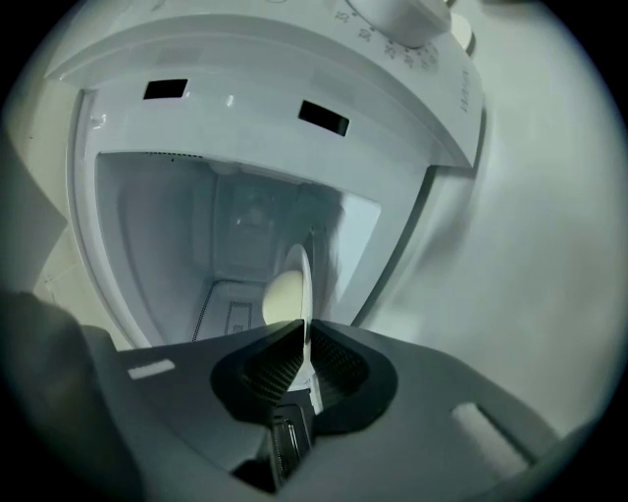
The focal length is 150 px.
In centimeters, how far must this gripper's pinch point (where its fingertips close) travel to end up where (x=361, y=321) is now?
8.5

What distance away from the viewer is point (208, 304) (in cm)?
28.6

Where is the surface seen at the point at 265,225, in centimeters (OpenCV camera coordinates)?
(-11.5, -5.5, 35.2)

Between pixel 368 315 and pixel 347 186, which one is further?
pixel 368 315

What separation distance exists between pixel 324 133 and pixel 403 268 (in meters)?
0.120

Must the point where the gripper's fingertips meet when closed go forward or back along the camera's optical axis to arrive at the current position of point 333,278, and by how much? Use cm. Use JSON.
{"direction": "forward", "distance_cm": 2.9}

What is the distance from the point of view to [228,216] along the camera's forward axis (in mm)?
316

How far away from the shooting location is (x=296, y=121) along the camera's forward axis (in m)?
0.056

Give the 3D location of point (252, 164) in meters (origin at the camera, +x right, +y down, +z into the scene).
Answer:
(-0.028, -0.039, 0.061)

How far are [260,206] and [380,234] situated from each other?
0.298 metres

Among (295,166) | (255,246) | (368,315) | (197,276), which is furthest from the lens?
(255,246)

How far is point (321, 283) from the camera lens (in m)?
0.150

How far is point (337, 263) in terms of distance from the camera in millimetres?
133

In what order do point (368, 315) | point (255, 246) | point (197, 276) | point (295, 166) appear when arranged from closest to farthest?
1. point (295, 166)
2. point (368, 315)
3. point (197, 276)
4. point (255, 246)

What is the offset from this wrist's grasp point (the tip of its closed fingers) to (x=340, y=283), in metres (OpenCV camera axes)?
(0.031, -0.023, 0.017)

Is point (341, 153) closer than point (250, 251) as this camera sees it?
Yes

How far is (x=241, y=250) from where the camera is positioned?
362mm

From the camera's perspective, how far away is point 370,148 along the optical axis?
0.226 ft

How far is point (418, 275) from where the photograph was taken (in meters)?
0.105

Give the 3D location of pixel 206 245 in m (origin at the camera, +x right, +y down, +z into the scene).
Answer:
(-0.248, -0.007, 0.306)

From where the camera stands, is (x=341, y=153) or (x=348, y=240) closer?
(x=341, y=153)

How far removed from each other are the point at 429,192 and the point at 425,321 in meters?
0.104

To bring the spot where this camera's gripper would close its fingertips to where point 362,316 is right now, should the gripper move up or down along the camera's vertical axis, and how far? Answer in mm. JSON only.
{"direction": "down", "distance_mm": 24}

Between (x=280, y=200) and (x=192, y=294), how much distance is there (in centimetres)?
28.1

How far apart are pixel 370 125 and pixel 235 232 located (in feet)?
1.157

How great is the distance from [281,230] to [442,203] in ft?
1.071

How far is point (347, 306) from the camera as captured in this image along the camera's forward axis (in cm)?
12.6
